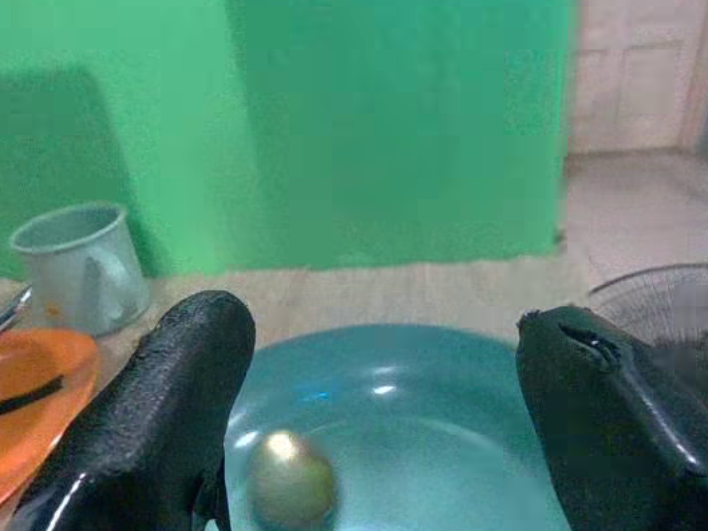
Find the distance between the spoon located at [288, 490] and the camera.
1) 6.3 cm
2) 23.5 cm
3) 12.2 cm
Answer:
2) 23.5 cm
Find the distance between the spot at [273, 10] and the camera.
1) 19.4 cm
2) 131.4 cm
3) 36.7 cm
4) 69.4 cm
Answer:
3) 36.7 cm
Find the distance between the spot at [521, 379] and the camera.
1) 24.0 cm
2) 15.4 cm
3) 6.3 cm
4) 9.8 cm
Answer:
4) 9.8 cm
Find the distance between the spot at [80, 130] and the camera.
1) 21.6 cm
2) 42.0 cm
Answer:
2) 42.0 cm
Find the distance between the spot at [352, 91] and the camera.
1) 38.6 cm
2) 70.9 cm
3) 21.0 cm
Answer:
1) 38.6 cm
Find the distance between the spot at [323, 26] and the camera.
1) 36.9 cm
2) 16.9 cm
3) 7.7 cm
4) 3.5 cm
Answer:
1) 36.9 cm
